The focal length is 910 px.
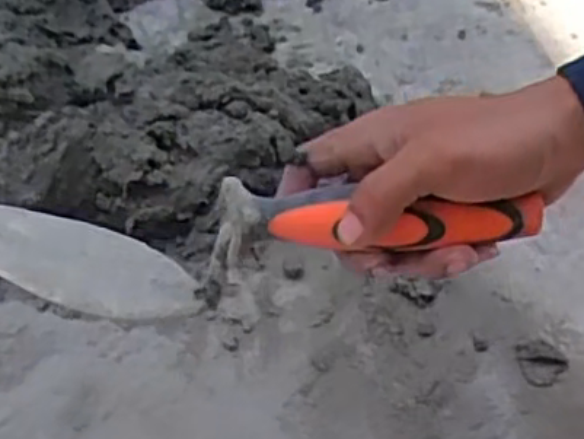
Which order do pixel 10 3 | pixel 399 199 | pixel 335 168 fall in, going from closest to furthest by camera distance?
pixel 399 199 < pixel 335 168 < pixel 10 3

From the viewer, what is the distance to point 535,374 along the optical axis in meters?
0.622

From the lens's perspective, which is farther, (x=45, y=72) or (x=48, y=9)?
(x=48, y=9)

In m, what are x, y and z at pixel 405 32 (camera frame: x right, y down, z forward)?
(0.102, -0.170, 0.844)

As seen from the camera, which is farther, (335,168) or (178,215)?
(178,215)

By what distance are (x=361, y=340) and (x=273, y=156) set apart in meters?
0.156

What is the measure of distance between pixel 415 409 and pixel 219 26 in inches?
15.32

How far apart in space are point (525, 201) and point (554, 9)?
56.0 centimetres

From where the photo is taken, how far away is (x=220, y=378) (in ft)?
2.009

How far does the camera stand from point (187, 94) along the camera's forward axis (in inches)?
26.95

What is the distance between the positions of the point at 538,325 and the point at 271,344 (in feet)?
0.612

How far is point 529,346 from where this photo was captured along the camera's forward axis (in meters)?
0.633

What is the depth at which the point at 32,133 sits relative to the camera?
645 mm

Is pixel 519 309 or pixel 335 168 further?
pixel 519 309

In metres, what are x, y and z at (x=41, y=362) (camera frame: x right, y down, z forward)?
(-0.171, 0.097, 0.606)

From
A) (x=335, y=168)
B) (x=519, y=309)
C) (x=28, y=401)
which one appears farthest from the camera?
(x=519, y=309)

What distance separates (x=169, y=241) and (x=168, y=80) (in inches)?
4.85

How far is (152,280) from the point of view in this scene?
0.444 meters

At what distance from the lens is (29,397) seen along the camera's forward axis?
58.6 centimetres

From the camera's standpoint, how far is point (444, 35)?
844 mm

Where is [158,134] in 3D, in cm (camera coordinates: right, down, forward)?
(-9.9, -6.2, 66.4)

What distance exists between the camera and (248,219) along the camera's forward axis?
41.2 cm

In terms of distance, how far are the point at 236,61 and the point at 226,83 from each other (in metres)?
0.047
